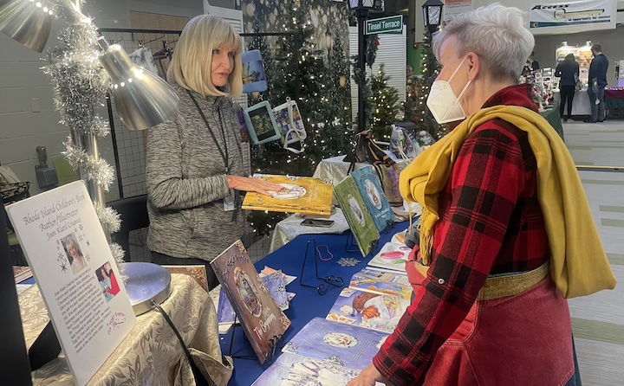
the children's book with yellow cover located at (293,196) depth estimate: 2.15m.
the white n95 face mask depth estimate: 1.72m.
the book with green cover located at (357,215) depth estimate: 2.38m.
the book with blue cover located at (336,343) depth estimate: 1.74m.
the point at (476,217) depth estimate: 1.38m.
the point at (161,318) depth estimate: 1.36m.
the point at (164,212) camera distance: 2.16m.
